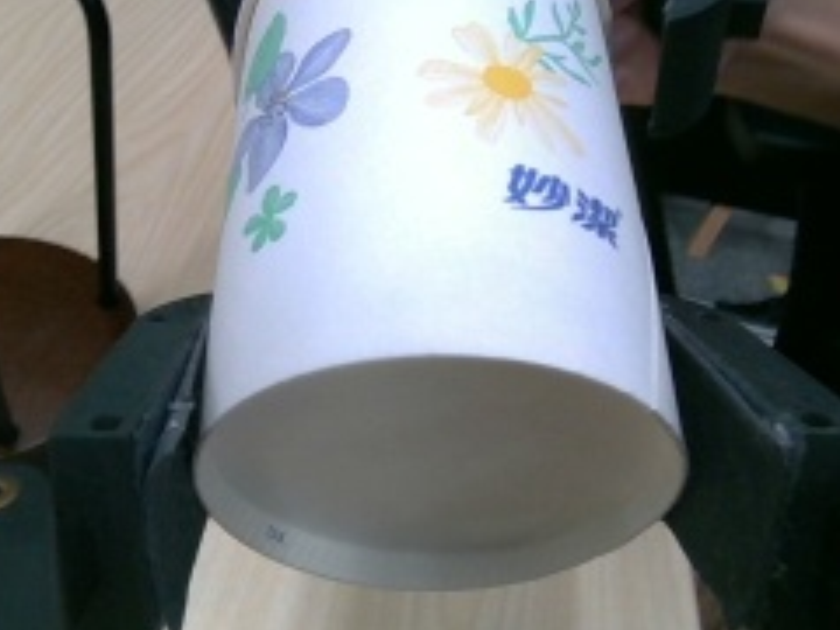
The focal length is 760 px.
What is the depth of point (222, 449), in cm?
7.3
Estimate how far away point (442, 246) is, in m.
0.065
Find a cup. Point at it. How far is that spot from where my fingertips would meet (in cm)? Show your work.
Where the fingertips would meet: at (418, 351), depth ≈ 11.4 cm
Cup: at (442, 446), depth ≈ 7.0 cm
Forward = object depth - fingertip depth = 7.0 - 11.4 = -4.4 cm
Right of the fingertips ≈ -0.1 cm
Down from the fingertips ≈ 0.6 cm
Distance = sqrt(forward^2 + right^2 + down^2) = sqrt((-4.4)^2 + (-0.1)^2 + 0.6^2) = 4.4 cm
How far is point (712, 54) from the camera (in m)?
0.113
